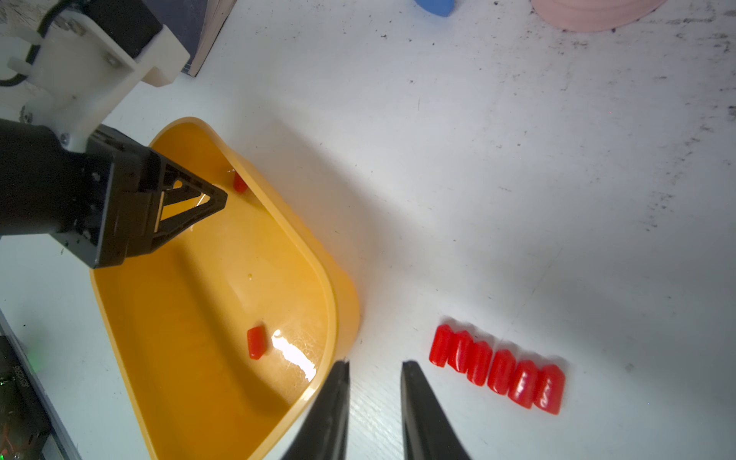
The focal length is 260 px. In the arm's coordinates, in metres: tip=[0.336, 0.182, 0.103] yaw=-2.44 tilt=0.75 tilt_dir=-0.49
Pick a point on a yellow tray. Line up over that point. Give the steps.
Yellow tray: at (246, 270)
Where the gripper would land: (415, 335)
Gap right in the picture ≈ -0.159 m
Gap up in the picture ≈ 0.046 m
Picture right, in the arm's axes = (cos(yaw), sin(yaw)) = (cos(-2.44), sin(-2.44)) = (-0.764, -0.645)
Picture up, in the arm's axes = (-sin(yaw), cos(yaw)) = (0.645, -0.764)
Move = gap right × picture right + gap up × picture up = -0.159 × (-0.764, -0.645) + 0.046 × (0.645, -0.764) = (0.151, 0.067) m
Goal = tip + move = (0.336, 0.182) + (0.151, 0.067) = (0.487, 0.249) m
Distance to move = √(0.151² + 0.067²) = 0.165 m
Lined up before moving (within 0.02 m)? 0.165 ≥ 0.02, so no
